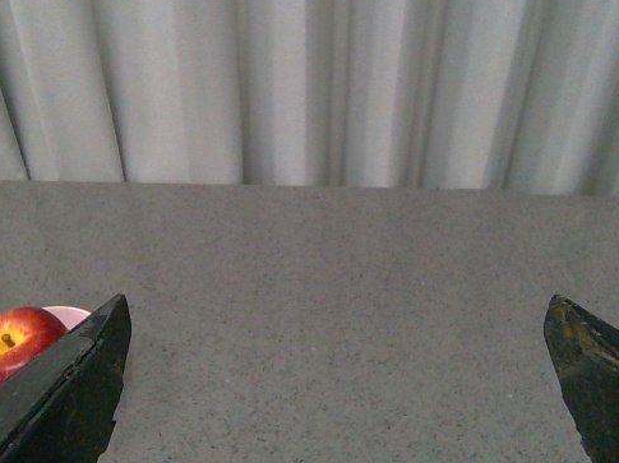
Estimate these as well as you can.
Prompt: What is the remaining forward travel for the fingers to reach the apple at 8,346? Round it.
Response: 7 inches

Prompt: For alignment with the apple at 8,346, what lateral step should the arm take? Round it.
Response: Left 8 inches

